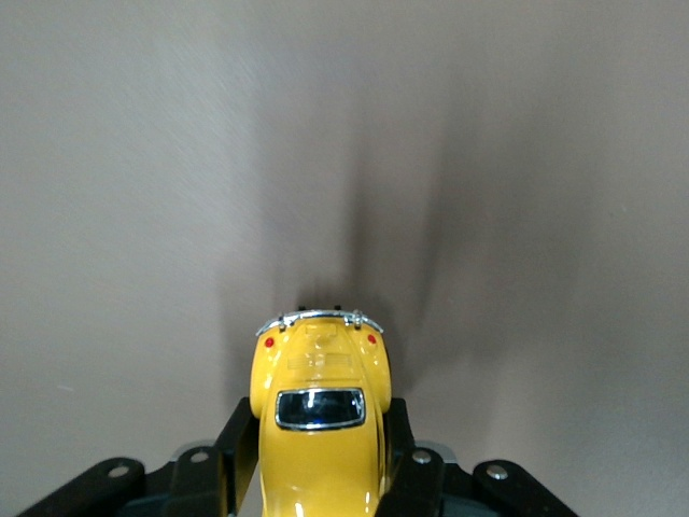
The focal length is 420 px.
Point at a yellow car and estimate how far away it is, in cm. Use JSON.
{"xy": [319, 395], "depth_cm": 12.4}
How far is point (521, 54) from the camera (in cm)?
14.9
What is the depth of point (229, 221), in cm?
16.0
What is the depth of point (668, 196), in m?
0.17
